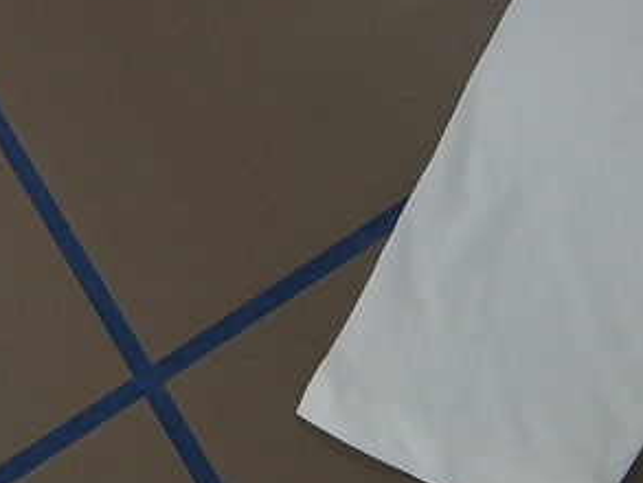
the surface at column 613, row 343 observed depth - 0.455 m
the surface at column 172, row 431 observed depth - 0.460 m
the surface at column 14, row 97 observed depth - 0.512 m
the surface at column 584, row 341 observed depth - 0.456 m
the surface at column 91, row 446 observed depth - 0.460 m
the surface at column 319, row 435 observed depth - 0.454 m
